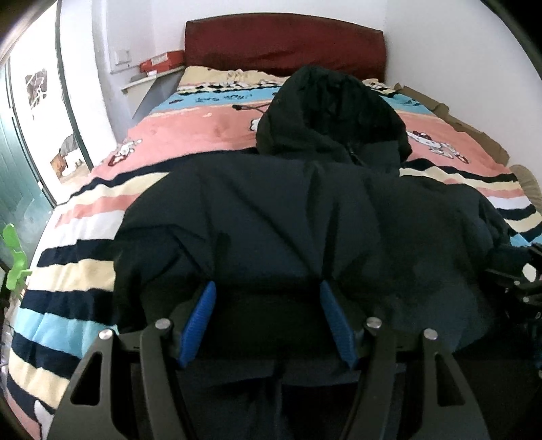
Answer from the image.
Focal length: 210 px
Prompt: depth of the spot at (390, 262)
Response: 11.0 cm

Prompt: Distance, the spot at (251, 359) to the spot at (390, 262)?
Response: 9.6 cm

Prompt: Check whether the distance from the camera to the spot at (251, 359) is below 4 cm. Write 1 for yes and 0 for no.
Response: 0

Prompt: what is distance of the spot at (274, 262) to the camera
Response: 11.5 cm

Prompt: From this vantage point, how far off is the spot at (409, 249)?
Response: 10.9 cm

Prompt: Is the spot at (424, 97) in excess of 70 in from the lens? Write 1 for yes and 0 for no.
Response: 0

